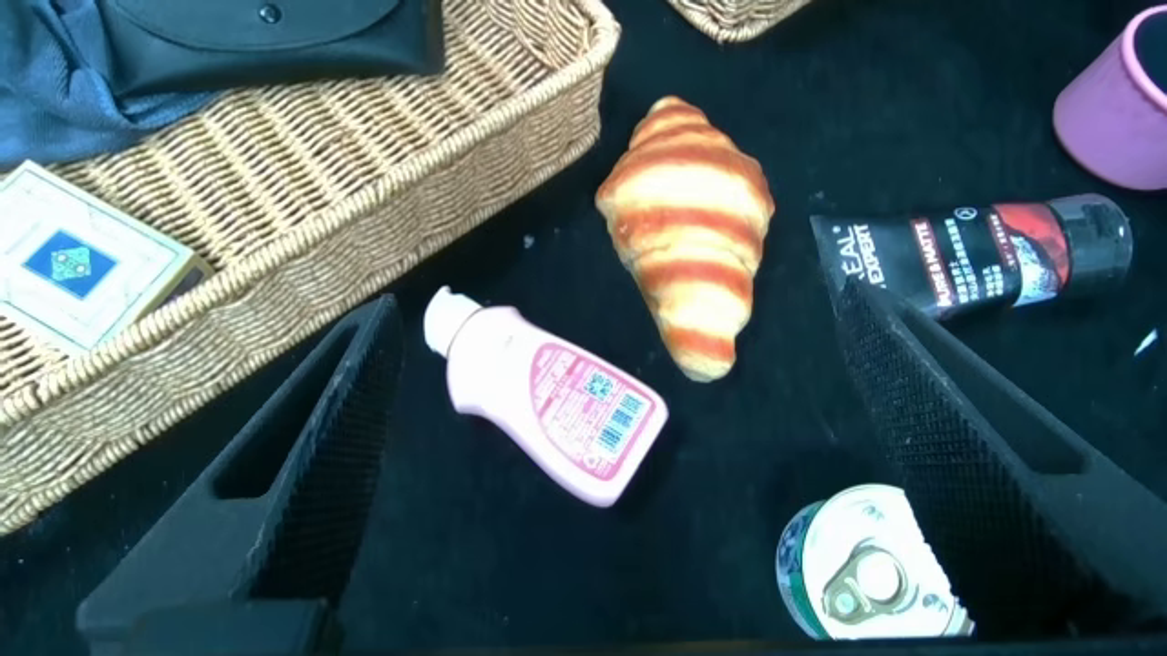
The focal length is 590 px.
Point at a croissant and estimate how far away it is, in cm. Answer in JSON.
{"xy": [682, 197], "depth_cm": 26.5}
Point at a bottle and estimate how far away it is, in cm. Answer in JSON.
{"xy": [573, 409], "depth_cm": 24.0}
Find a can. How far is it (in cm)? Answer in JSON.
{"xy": [865, 589], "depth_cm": 21.8}
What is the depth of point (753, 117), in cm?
34.0
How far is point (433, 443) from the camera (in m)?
0.261
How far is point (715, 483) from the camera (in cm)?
26.2
